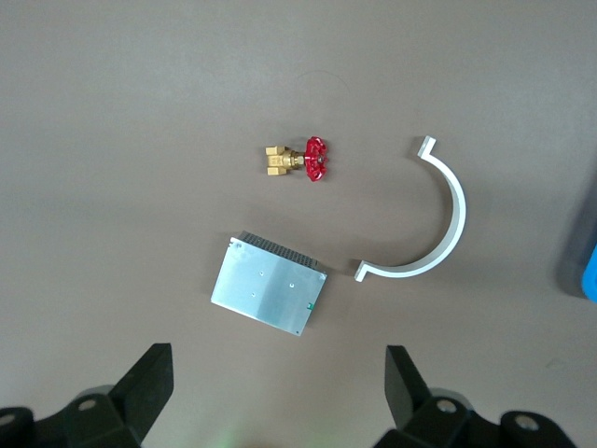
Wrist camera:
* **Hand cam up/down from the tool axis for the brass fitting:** Up
